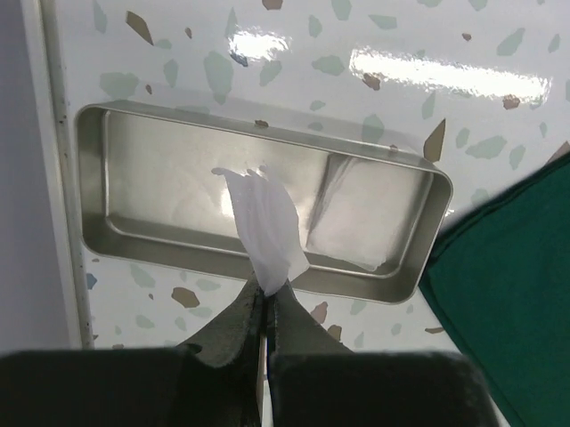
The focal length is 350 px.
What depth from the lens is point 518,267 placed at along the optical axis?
0.229 meters

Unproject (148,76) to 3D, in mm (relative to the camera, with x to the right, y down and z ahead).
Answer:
(-79, -77, 191)

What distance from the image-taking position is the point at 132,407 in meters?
0.030

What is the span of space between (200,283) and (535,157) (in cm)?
22.8

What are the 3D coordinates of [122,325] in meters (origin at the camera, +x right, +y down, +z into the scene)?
(-0.128, 0.083, 0.262)

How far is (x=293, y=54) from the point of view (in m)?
0.185

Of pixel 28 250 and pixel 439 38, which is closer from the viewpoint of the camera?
pixel 439 38

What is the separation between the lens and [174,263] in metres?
0.218

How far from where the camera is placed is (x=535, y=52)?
0.181 meters

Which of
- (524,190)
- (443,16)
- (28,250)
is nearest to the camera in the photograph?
(443,16)

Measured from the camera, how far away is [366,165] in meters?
0.196

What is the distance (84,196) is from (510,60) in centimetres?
24.6

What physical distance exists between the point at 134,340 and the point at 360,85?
245 millimetres

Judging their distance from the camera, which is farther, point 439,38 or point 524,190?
point 524,190

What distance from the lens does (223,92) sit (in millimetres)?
193

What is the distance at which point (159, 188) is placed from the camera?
216mm

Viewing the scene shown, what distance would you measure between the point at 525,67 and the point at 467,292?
142 mm
